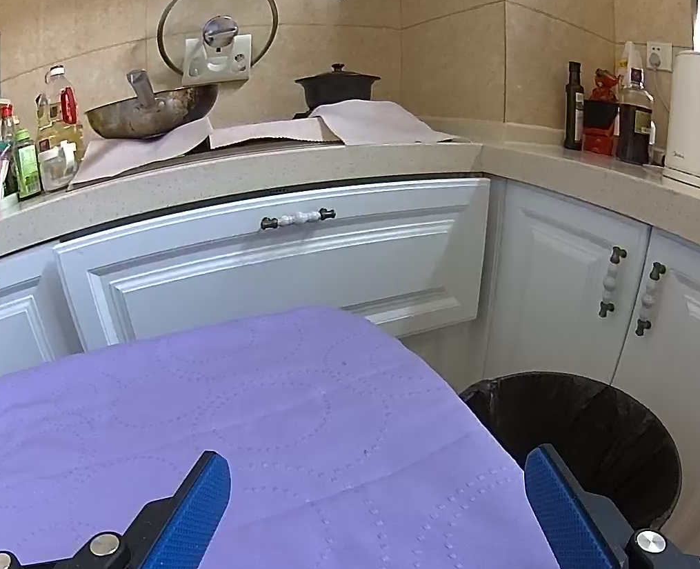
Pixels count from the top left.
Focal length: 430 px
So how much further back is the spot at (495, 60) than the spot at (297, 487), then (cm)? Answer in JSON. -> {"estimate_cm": 60.3}
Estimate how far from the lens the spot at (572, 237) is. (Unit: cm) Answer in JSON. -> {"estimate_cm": 65.6}
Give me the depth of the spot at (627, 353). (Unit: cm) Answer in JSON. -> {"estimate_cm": 57.2}
